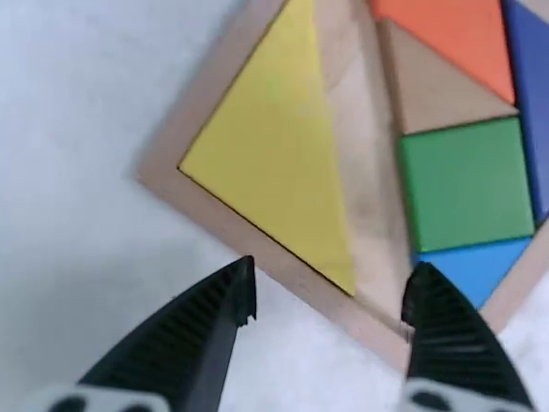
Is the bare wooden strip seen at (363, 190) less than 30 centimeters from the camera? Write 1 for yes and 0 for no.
1

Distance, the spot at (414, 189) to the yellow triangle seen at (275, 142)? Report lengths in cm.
About 4.8 centimeters.

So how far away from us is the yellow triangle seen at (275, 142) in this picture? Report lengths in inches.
The depth is 5.6 inches.

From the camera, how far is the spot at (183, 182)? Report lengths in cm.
The camera is 14.3 centimeters from the spot at (183, 182).

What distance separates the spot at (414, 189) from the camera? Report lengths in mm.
I'd estimate 138 millimeters.

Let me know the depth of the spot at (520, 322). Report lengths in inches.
Somewhere near 5.7 inches.

